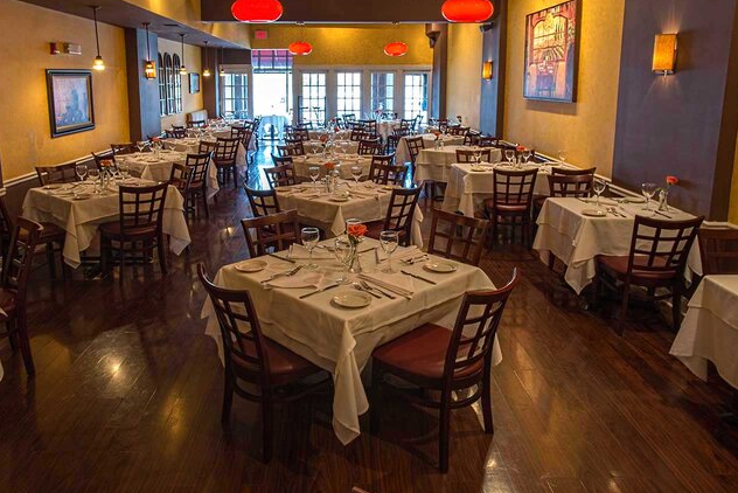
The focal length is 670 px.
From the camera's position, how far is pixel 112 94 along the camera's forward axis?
38.7 feet

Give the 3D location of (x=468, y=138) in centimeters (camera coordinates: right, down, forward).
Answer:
(189, -205, 1281)

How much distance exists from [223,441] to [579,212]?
12.3ft

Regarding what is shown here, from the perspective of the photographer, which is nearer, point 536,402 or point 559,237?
point 536,402

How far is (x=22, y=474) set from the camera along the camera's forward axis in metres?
3.30

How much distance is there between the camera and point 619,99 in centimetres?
754

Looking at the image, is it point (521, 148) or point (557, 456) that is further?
point (521, 148)

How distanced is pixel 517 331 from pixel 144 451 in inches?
119

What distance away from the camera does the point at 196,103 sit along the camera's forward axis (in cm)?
1862

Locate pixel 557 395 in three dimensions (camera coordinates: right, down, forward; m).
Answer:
(1.20, 0.95, 4.28)

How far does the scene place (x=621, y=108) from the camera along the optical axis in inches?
293

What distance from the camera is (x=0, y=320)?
165 inches

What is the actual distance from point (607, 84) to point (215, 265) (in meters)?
5.07

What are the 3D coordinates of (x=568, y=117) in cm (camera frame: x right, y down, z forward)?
(277, -180, 946)

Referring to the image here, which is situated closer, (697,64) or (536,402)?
(536,402)

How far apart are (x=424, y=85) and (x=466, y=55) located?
631 cm

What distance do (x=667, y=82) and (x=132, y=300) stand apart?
17.6 ft

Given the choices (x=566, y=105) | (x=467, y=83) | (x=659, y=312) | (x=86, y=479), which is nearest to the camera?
(x=86, y=479)

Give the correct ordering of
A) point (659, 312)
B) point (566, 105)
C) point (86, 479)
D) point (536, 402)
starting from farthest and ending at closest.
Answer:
point (566, 105), point (659, 312), point (536, 402), point (86, 479)

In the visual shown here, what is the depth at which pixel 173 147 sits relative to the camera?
456 inches

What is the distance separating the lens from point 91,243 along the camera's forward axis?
7118 millimetres

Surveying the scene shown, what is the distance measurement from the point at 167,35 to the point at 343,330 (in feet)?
42.5

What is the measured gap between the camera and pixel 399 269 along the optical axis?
4002 millimetres
